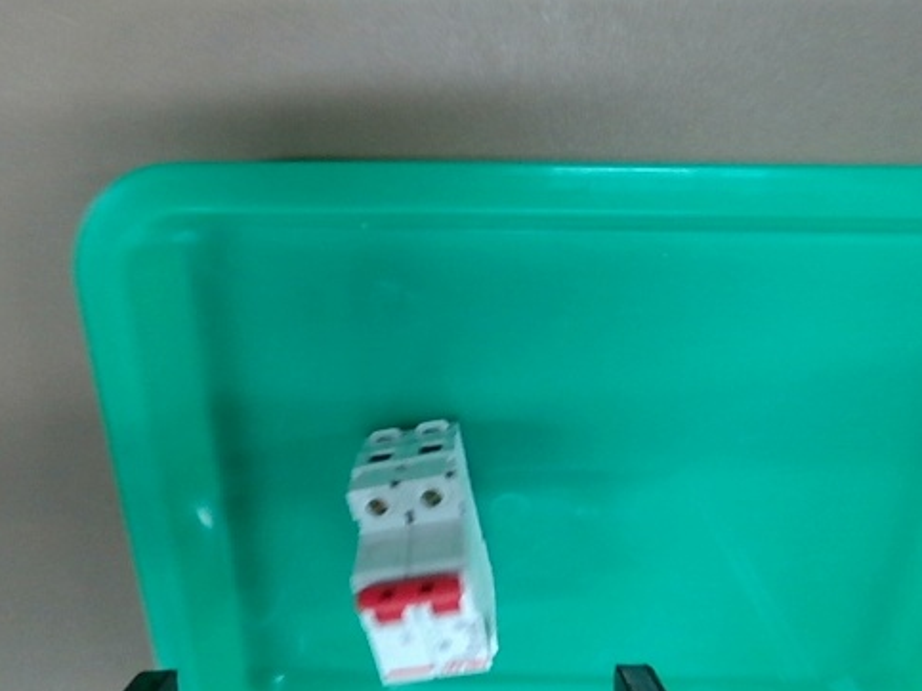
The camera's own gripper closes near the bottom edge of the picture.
How far ahead, along the approach direction, is the breaker at (420, 556) from the gripper fingers? I need it in cm. Return JSON.
Answer: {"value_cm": 6.0}
Which way must you shift to be aligned with the green tray at (785, 428): left or right? Return JSON.
Answer: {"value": "right"}
sideways and vertical correction to aim the gripper at the breaker at (420, 556)? I need it in cm. Return JSON. Use signs: + is right and down.
Answer: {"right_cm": 0.4, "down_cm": -0.9}
Would the green tray at (785, 428) remain out ahead of the end effector after it moves 20 centimetres forward? Return JSON.
Answer: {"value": false}
